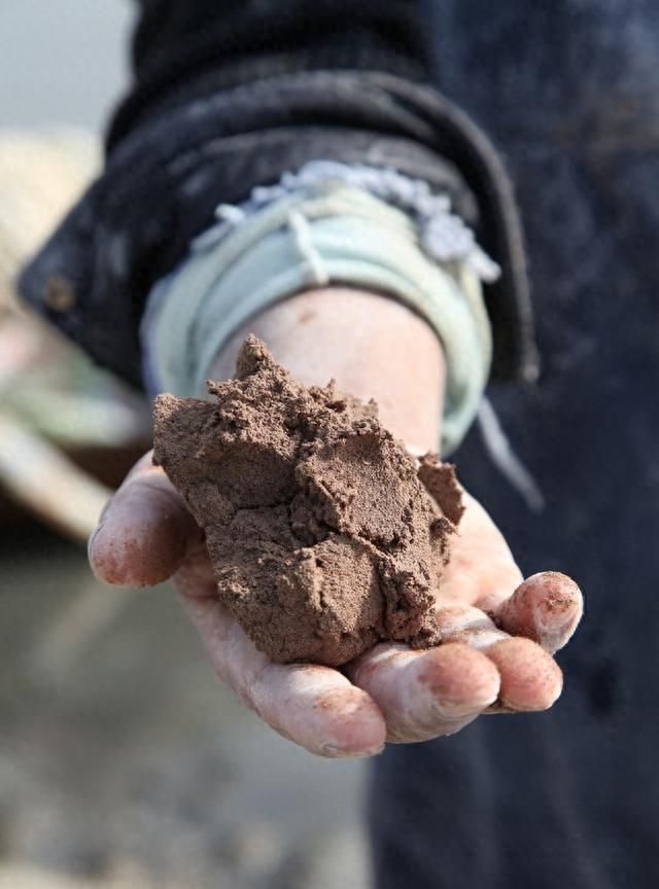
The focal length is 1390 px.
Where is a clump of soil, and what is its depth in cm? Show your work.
Position in the image: (311, 512)
Edges: (209, 383), (428, 645)
Span in pixels = √((428 − 209)² + (645 − 383)²) = 341 px
Physical span ≈ 8.0 cm
Depth = focal length × physical span / span in pixels = 1390 × 8.0 / 341 = 32.6 cm
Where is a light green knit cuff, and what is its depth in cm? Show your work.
Position in the image: (303, 263)
Edges: (158, 285), (482, 297)
Span in pixels = √((482 − 158)² + (297 − 285)²) = 324 px
Physical span ≈ 9.0 cm
Depth = focal length × physical span / span in pixels = 1390 × 9.0 / 324 = 38.6 cm
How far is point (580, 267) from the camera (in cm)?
44.3
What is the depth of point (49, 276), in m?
0.42
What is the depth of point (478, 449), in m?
0.45
